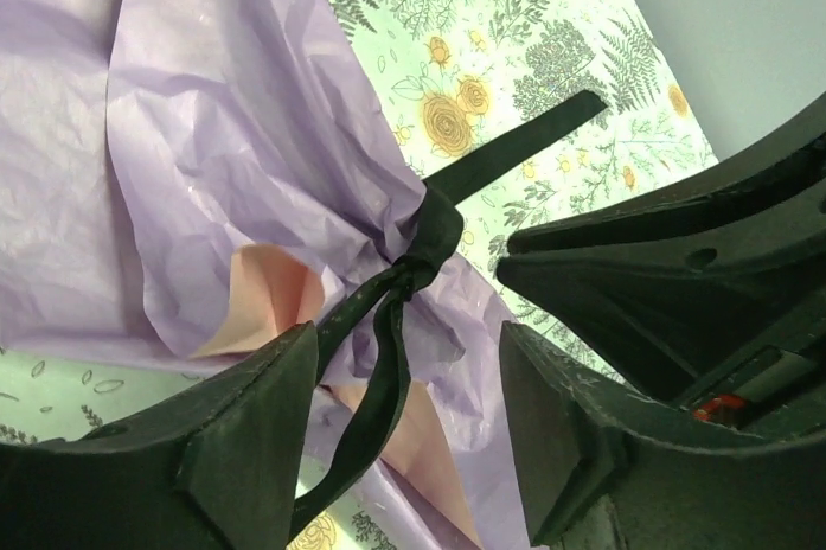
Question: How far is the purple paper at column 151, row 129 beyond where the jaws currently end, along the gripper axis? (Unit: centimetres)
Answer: 7.3cm

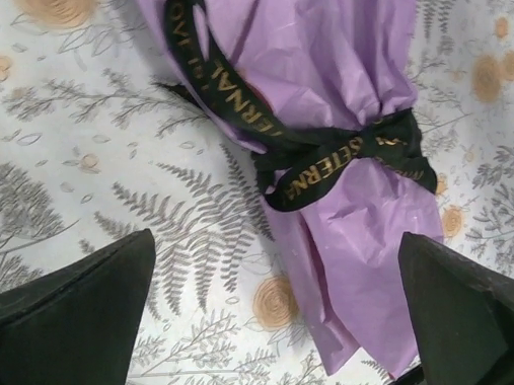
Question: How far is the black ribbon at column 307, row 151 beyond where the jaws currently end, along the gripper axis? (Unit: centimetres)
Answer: 9.4cm

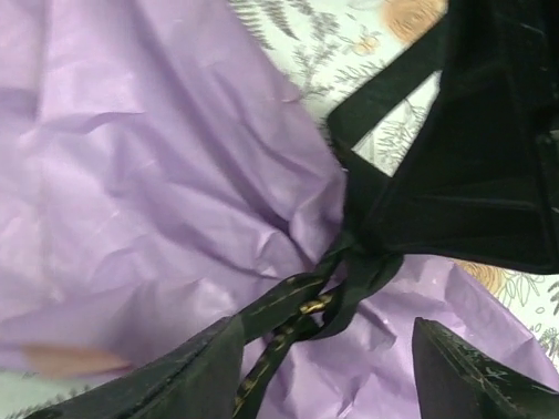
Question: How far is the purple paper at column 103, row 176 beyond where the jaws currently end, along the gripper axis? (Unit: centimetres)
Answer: 8.1cm

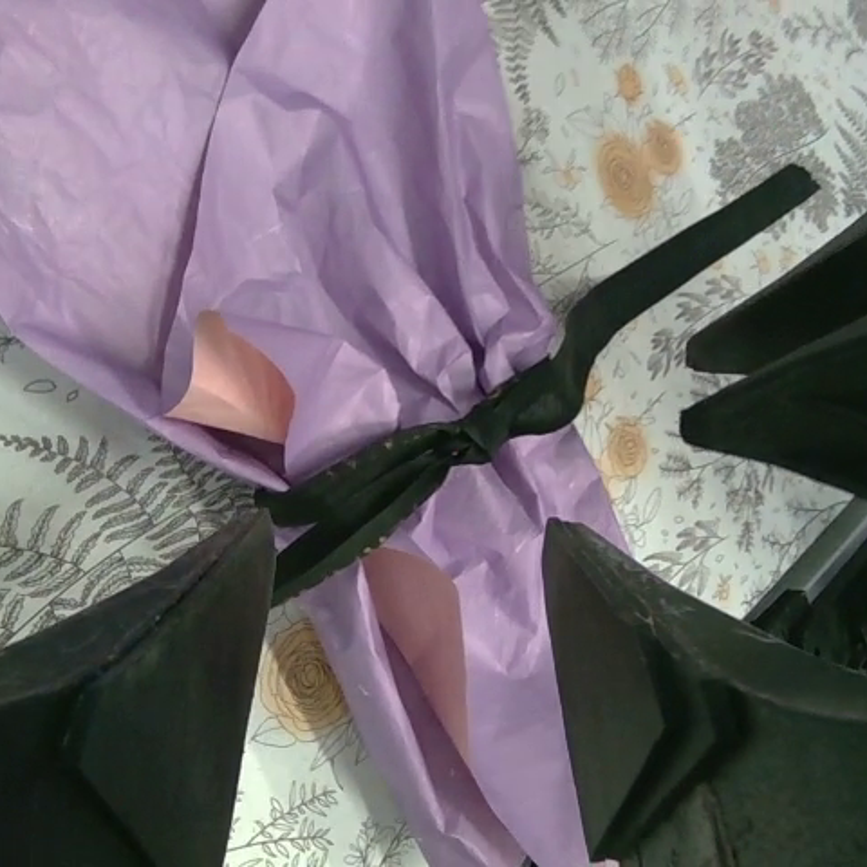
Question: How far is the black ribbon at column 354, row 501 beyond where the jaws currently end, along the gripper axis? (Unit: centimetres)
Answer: 4.5cm

